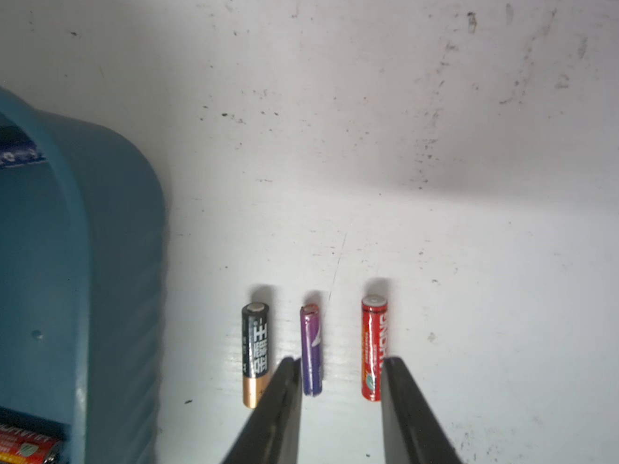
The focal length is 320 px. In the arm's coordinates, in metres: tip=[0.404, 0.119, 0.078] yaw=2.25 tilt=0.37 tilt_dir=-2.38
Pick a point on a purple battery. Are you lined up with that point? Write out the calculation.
Purple battery: at (309, 315)
Going straight down, the gripper lands at: (340, 285)
Offset right in the picture ~ -0.015 m
Offset up in the picture ~ -0.012 m
Picture right, in the arm's axes = (cos(yaw), sin(yaw)) = (cos(2.25), sin(2.25)) = (-0.628, 0.778)
Picture up, in the arm's axes = (-sin(yaw), cos(yaw)) = (-0.778, -0.628)
Move = offset right * picture right + offset up * picture up = -0.015 * (-0.628, 0.778) + (-0.012) * (-0.778, -0.628) = (0.019, -0.004) m
Target = tip + move = (0.404, 0.119) + (0.019, -0.004) = (0.423, 0.115) m
Length of the move = sqrt(0.019**2 + (-0.004)**2) = 0.019 m
Lined up (within 0.02 m)? 0.019 < 0.02, so yes
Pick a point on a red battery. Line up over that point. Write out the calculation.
Red battery: at (375, 332)
Going straight down, the gripper lands at: (340, 285)
Offset right in the picture ~ 0.018 m
Offset up in the picture ~ -0.018 m
Picture right, in the arm's axes = (cos(yaw), sin(yaw)) = (cos(2.25), sin(2.25)) = (-0.628, 0.778)
Picture up, in the arm's axes = (-sin(yaw), cos(yaw)) = (-0.778, -0.628)
Move = offset right * picture right + offset up * picture up = 0.018 * (-0.628, 0.778) + (-0.018) * (-0.778, -0.628) = (0.003, 0.025) m
Target = tip + move = (0.404, 0.119) + (0.003, 0.025) = (0.407, 0.144) m
Length of the move = sqrt(0.003**2 + 0.025**2) = 0.025 m
Lined up already (within 0.02 m)? 0.025 >= 0.02, so no
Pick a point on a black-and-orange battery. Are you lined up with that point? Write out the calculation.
Black-and-orange battery: at (256, 375)
Going straight down, the gripper lands at: (340, 285)
Offset right in the picture ~ -0.043 m
Offset up in the picture ~ -0.042 m
Picture right, in the arm's axes = (cos(yaw), sin(yaw)) = (cos(2.25), sin(2.25)) = (-0.628, 0.778)
Picture up, in the arm's axes = (-sin(yaw), cos(yaw)) = (-0.778, -0.628)
Move = offset right * picture right + offset up * picture up = -0.043 * (-0.628, 0.778) + (-0.042) * (-0.778, -0.628) = (0.060, -0.007) m
Target = tip + move = (0.404, 0.119) + (0.060, -0.007) = (0.464, 0.112) m
Length of the move = sqrt(0.060**2 + (-0.007)**2) = 0.060 m
Lined up (within 0.02 m)? 0.060 >= 0.02, so no
